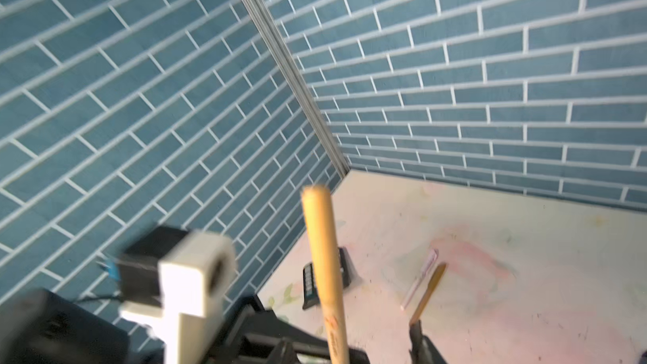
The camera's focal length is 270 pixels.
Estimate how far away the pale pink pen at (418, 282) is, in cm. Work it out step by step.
Real size ~ 14.0 cm
Endpoints: (404, 309), (436, 249)
Size in the image = sqrt((436 - 404)**2 + (309 - 249)**2) = 68 px
Depth = focal length * real size / size in the image = 270 * 14.0 / 68 = 55.6 cm
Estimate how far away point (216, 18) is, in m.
0.612
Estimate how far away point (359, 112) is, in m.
0.732
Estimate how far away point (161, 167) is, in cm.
57.9
